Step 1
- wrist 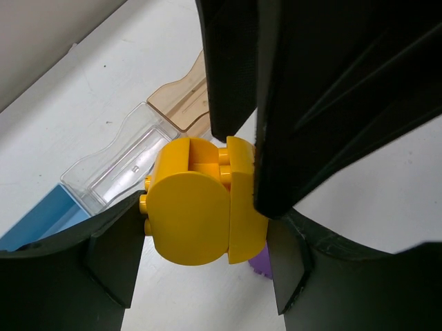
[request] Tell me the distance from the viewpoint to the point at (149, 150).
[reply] 444 mm
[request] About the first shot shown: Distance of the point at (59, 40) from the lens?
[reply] 504 mm
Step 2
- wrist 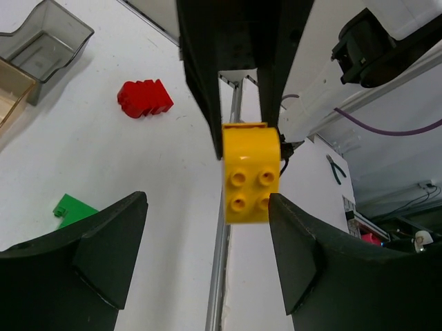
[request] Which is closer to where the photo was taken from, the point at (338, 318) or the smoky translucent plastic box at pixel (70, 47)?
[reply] the point at (338, 318)
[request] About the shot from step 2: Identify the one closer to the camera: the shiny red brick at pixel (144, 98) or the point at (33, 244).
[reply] the point at (33, 244)
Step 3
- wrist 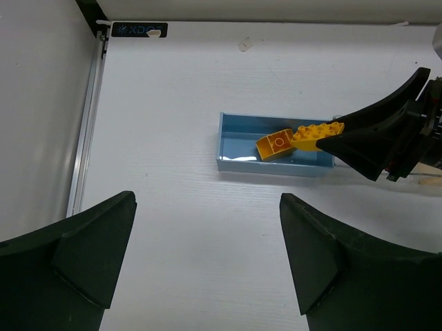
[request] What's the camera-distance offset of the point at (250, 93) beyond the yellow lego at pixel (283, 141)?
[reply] 68 mm
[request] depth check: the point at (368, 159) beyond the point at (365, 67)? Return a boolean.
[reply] false
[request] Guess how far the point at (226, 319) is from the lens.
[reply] 407 mm
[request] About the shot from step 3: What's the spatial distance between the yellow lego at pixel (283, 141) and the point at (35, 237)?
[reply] 383 mm
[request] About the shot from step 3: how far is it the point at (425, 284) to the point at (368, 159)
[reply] 291 mm
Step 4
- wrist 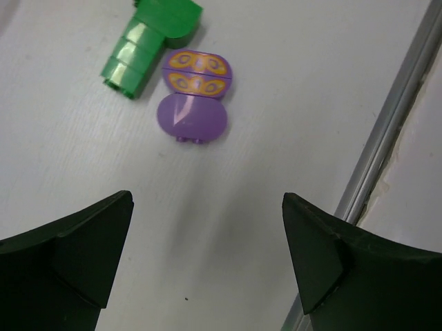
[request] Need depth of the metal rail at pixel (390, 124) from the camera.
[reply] 304 mm
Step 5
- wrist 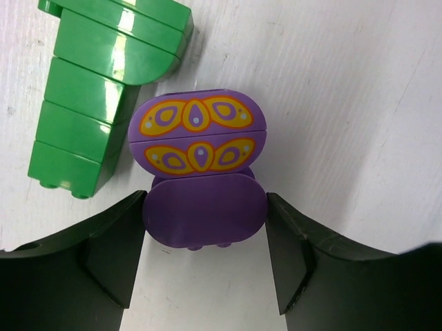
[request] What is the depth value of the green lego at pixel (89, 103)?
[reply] 119 mm
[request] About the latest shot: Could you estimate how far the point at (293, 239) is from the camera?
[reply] 90 mm
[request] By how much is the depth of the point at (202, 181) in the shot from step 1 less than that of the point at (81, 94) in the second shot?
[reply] 356 mm
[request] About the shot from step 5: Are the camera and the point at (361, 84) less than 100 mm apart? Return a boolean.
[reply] false
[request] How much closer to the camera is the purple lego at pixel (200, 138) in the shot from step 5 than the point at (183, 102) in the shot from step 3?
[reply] 373 mm
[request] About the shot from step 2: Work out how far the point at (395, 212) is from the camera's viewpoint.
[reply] 2644 mm
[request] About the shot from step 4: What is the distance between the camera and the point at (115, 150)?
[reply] 269 mm
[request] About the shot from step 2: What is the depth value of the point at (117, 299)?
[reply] 109 mm
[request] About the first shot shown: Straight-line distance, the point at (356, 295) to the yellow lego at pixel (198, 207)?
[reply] 77 mm
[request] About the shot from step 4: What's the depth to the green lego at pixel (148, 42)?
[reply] 233 mm
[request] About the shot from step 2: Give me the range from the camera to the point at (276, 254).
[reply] 129 mm
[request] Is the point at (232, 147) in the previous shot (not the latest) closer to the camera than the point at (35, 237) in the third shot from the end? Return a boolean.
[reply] false
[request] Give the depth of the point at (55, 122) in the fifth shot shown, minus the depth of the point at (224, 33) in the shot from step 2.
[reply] -62 mm
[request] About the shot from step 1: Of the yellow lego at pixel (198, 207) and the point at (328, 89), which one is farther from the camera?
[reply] the yellow lego at pixel (198, 207)
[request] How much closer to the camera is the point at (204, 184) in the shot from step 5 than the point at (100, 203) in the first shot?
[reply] 290 mm
